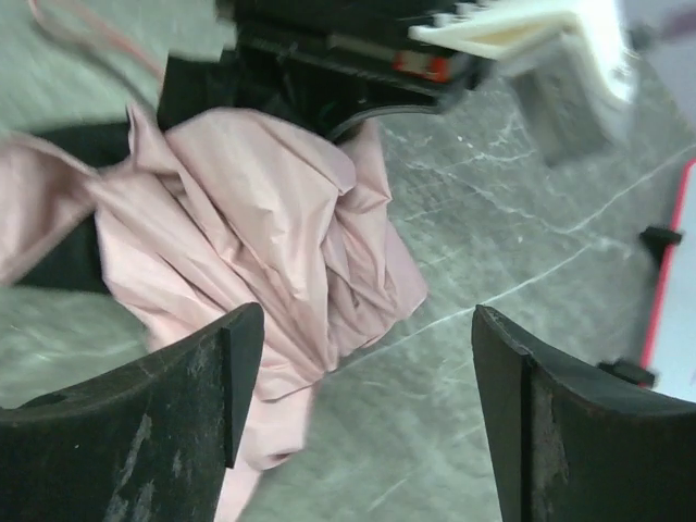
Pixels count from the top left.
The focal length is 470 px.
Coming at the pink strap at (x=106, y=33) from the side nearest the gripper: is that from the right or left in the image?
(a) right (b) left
a
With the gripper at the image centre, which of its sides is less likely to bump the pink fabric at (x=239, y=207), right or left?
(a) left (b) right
b
